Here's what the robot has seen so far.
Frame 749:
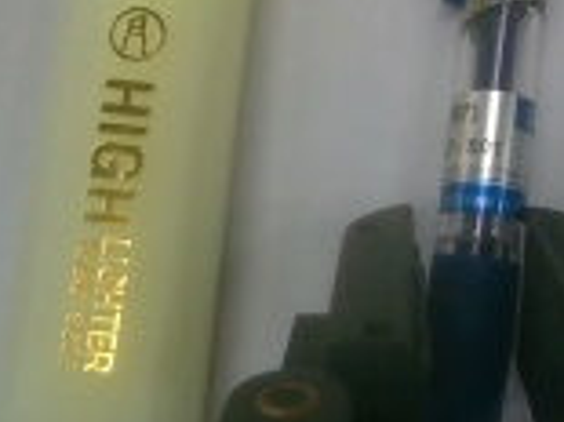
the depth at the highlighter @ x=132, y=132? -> about 10.3 cm
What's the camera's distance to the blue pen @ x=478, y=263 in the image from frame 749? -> about 8.6 cm
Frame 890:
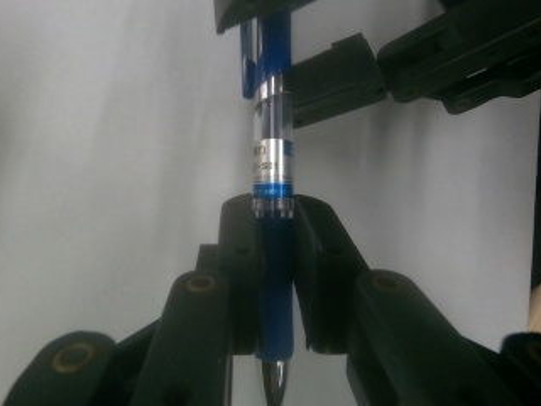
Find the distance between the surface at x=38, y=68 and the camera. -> about 14.2 cm
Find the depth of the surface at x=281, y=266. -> about 8.8 cm
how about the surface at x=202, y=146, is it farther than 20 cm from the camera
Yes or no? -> no
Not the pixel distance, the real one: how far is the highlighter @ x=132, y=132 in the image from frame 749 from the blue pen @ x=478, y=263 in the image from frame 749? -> about 4.7 cm
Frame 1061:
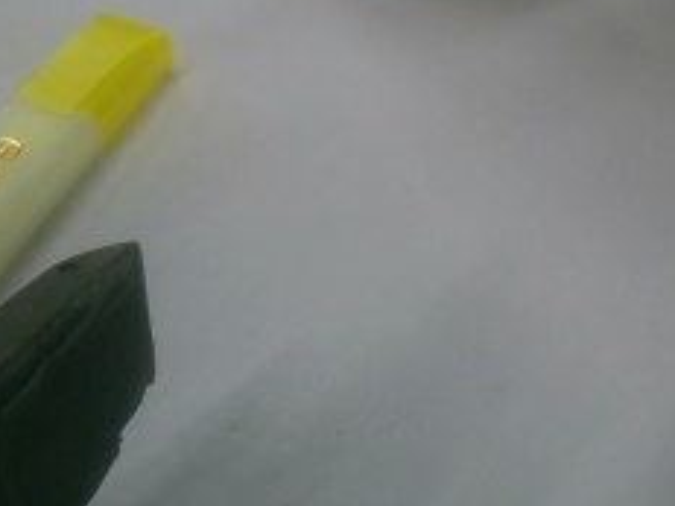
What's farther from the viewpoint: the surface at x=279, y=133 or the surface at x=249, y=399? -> the surface at x=279, y=133
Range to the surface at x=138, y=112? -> about 17.5 cm
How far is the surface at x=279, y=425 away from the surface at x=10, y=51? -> about 13.4 cm
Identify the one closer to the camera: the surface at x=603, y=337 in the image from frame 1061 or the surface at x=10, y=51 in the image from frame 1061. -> the surface at x=603, y=337 in the image from frame 1061
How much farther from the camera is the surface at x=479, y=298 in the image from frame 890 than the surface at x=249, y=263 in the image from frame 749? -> 5.0 cm
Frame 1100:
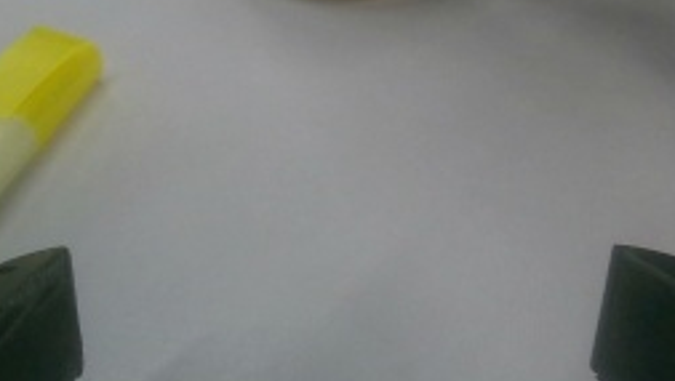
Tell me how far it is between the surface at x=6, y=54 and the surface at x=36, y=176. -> about 3.8 cm
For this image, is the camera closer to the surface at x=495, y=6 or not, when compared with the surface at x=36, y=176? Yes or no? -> no
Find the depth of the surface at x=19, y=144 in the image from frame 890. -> about 13.5 cm
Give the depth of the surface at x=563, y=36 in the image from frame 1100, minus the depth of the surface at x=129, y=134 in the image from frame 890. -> 11.8 cm
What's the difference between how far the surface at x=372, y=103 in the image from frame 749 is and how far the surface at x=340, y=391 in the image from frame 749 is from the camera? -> about 4.6 cm
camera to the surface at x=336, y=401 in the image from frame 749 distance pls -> about 6.7 cm
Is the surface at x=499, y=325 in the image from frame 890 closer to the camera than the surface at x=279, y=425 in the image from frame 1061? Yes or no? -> no
